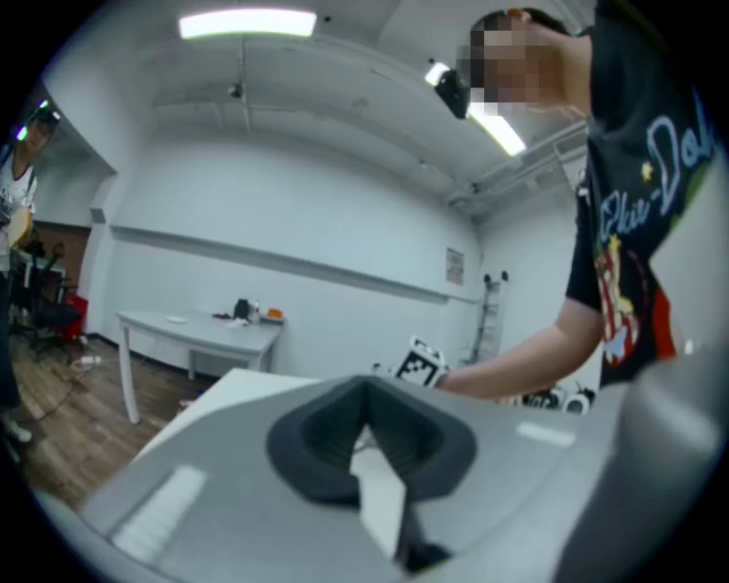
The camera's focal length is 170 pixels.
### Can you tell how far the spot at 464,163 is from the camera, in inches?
Estimated at 78.0 inches.

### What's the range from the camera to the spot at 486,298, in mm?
Depth: 2578 millimeters.

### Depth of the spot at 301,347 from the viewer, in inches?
Around 69.3 inches.

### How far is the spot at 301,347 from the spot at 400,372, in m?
About 1.764 meters, straight-line.

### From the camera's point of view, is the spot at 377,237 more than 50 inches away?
yes

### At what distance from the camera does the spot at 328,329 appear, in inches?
About 74.4 inches from the camera.

